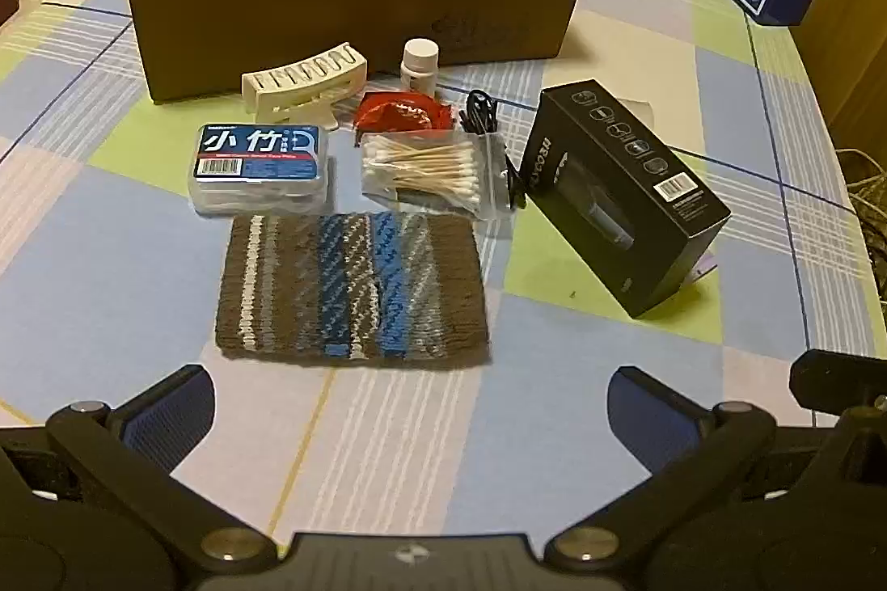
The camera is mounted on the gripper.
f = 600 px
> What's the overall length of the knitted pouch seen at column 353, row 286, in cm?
14.2 cm
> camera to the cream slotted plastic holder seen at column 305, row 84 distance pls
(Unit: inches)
15.4 in
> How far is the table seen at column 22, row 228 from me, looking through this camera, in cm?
33.9 cm
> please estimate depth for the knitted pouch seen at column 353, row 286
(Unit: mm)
315 mm
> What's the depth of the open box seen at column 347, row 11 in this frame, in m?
0.411 m
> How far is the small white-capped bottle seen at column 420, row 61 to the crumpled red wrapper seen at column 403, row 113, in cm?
4.7 cm
